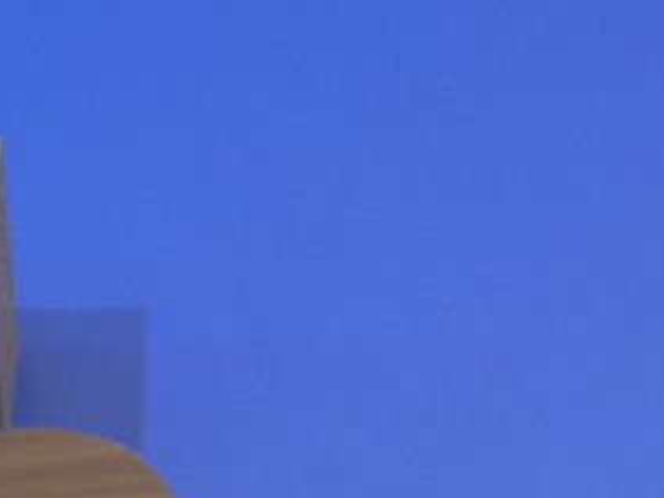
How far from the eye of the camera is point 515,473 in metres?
0.611

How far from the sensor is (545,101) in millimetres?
760

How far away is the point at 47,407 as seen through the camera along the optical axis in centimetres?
62.8

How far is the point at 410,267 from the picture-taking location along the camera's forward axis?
2.246 feet
